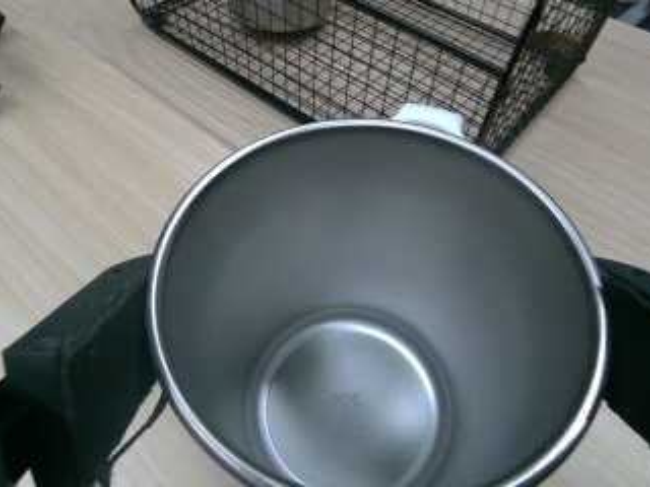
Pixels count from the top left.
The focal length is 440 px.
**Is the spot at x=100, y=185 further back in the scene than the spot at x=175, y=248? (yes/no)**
yes

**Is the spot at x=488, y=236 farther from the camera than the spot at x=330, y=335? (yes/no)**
no

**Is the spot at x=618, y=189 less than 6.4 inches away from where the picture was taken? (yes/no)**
no

